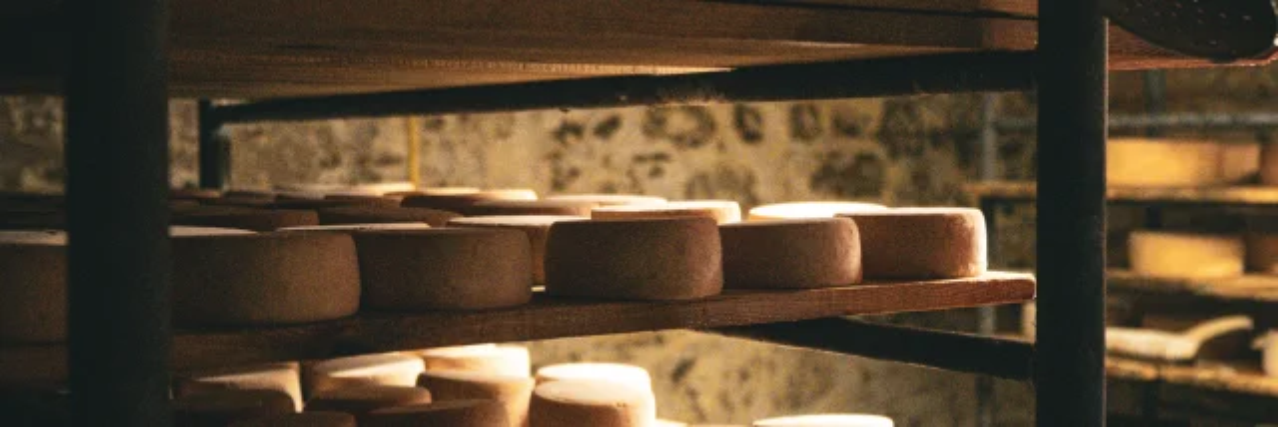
**Along its longest axis, how long is the round cheese at column 264, row 278?**
0.21 m

